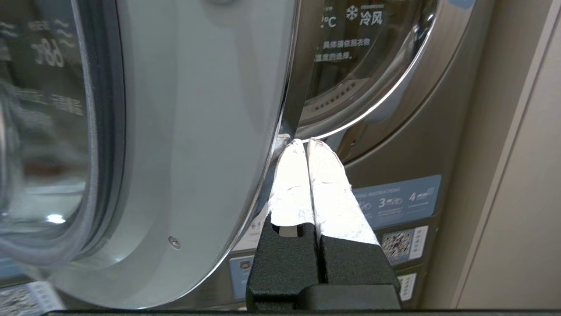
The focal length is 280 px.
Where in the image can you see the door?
(175,154)

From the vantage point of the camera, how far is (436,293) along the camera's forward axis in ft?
2.167
